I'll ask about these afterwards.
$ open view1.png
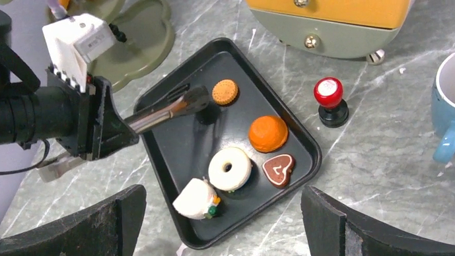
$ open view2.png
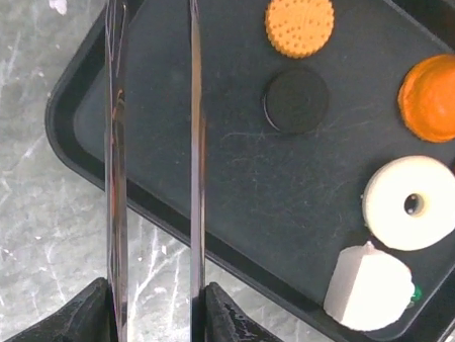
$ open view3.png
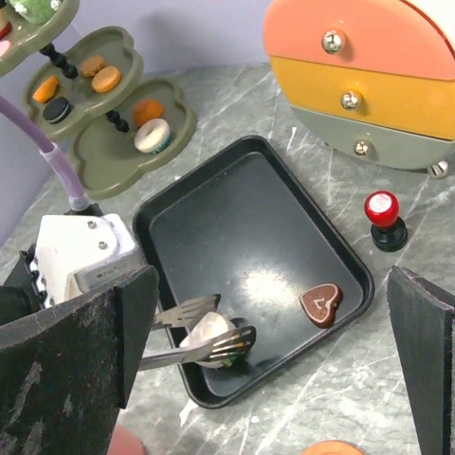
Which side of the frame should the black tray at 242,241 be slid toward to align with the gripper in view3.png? right
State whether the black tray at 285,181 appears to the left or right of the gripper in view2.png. right
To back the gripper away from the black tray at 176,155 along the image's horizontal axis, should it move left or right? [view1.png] right
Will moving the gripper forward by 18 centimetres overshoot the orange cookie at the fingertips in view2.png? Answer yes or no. no
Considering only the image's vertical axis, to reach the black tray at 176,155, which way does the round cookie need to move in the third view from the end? down
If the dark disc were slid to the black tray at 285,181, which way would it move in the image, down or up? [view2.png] down
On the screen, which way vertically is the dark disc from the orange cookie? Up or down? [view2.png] down
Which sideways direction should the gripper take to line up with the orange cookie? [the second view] right
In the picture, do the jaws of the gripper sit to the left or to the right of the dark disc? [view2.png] left
